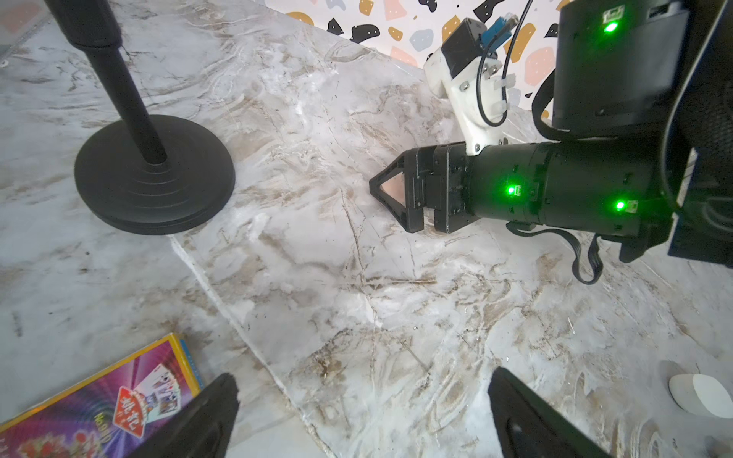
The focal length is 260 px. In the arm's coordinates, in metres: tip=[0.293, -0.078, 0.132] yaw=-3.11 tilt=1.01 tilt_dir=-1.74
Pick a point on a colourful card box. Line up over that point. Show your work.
Colourful card box: pixel (99, 405)
Where the gripper would land: (311, 394)
Gap right in the picture ≈ -0.124 m
Gap up in the picture ≈ -0.005 m
Picture right, in the arm's axes = (cos(yaw), sin(yaw)) = (cos(-3.11), sin(-3.11)) = (-1.000, -0.032)
Picture up, in the arm's axes = (-sin(yaw), cos(yaw)) = (0.032, -1.000)
Move = gap right · picture right + gap up · picture up = -0.124 · (-1.000, -0.032) + (-0.005) · (0.032, -1.000) = (0.124, 0.009) m
Target = tip + move = (0.293, -0.078) + (0.124, 0.009) = (0.417, -0.069) m
Distance to move = √(0.124² + 0.009²) = 0.124 m
Lined up already (within 0.02 m)? 0.124 ≥ 0.02, so no
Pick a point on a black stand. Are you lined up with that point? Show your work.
Black stand: pixel (155, 174)
Where the gripper would land: (311, 394)
Gap right in the picture ≈ -0.146 m
Gap up in the picture ≈ 0.151 m
Picture right, in the arm's axes = (cos(yaw), sin(yaw)) = (cos(-3.11), sin(-3.11)) = (-1.000, -0.032)
Picture up, in the arm's axes = (-sin(yaw), cos(yaw)) = (0.032, -1.000)
Move = gap right · picture right + gap up · picture up = -0.146 · (-1.000, -0.032) + 0.151 · (0.032, -1.000) = (0.151, -0.146) m
Target = tip + move = (0.293, -0.078) + (0.151, -0.146) = (0.444, -0.224) m
Distance to move = √(0.151² + (-0.146)²) = 0.210 m
Lined up (within 0.02 m)? 0.210 ≥ 0.02, so no
